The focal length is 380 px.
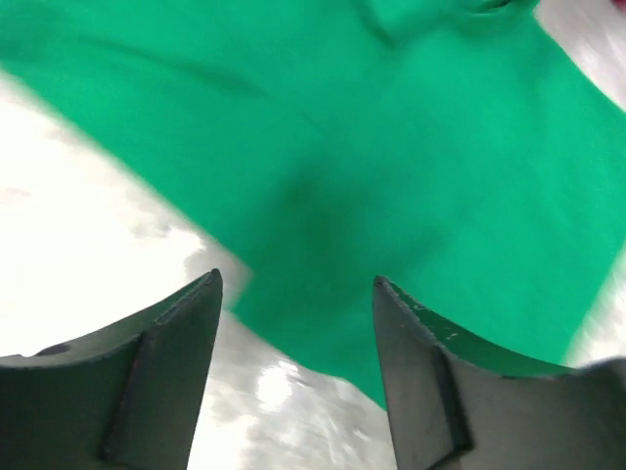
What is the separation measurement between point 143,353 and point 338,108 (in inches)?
7.19

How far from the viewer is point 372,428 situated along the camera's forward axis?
23.3cm

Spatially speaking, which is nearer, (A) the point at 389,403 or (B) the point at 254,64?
(A) the point at 389,403

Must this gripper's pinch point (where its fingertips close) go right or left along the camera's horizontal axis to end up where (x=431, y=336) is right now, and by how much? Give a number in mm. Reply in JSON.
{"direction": "right", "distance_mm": 33}

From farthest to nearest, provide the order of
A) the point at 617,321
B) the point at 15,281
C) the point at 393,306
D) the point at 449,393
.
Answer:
the point at 617,321
the point at 15,281
the point at 393,306
the point at 449,393

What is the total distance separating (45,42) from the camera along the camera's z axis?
198 millimetres

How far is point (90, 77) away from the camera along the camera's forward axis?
202 mm

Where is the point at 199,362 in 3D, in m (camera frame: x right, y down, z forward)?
(-0.036, 0.040, 0.121)

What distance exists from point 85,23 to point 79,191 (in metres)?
0.089

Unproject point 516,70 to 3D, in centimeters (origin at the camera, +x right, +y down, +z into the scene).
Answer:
(13.8, -11.2, 25.4)

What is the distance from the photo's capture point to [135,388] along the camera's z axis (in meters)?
0.079

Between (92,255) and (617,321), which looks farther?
(617,321)

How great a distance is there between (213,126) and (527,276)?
0.221m

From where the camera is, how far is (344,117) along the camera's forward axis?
0.225m

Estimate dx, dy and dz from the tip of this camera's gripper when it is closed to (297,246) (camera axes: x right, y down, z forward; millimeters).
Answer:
(-2, -13, 71)

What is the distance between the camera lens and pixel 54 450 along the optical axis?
59mm

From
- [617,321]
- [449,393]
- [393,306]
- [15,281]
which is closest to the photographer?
[449,393]

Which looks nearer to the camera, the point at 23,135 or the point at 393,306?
the point at 393,306

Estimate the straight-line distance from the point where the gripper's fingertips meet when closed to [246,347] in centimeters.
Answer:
8.9

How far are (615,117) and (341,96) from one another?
0.204 metres

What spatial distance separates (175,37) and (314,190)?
0.114 meters

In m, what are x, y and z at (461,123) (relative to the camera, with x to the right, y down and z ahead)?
(0.096, -0.073, 0.244)

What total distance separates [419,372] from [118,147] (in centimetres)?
19.4

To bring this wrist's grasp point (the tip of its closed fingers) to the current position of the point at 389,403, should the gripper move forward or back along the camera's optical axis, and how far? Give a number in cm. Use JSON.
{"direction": "back", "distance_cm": 3.1}

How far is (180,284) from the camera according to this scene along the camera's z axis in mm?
214

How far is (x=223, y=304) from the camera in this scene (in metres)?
0.218

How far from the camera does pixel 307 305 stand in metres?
0.223
